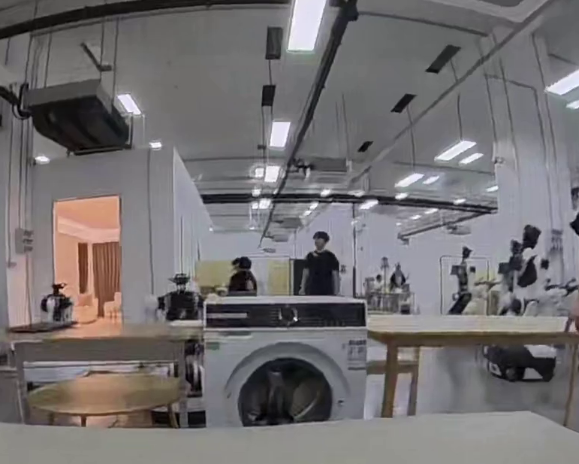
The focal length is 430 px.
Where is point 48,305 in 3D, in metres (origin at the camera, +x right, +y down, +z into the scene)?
(-2.043, 0.544, 3.208)

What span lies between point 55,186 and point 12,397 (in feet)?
13.428

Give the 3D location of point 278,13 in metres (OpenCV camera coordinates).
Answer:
(-0.058, -3.592, 6.569)

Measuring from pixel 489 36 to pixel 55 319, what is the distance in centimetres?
774.6

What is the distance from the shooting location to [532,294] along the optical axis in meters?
3.913

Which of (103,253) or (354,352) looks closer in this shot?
(354,352)

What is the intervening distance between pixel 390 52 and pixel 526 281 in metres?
5.219

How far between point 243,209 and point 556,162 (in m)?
5.757

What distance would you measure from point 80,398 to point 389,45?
758.9 centimetres

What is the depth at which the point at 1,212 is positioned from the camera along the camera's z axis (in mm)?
5284

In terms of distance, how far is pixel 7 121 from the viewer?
17.980 feet

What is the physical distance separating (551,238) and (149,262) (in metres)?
6.213

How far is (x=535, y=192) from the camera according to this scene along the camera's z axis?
243.54 inches

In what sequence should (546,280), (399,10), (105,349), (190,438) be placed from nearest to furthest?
(190,438)
(105,349)
(546,280)
(399,10)

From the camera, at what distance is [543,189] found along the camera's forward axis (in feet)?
20.253

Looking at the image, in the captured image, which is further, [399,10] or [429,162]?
[429,162]

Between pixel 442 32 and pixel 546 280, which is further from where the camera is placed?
pixel 442 32

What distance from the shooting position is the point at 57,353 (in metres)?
1.429

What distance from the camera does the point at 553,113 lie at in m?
6.330

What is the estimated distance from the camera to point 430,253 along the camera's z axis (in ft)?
25.420

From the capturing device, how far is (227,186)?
8.770m

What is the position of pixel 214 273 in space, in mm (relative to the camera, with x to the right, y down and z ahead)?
(-1391, 752, 7866)

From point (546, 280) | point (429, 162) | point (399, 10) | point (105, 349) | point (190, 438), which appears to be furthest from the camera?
point (429, 162)
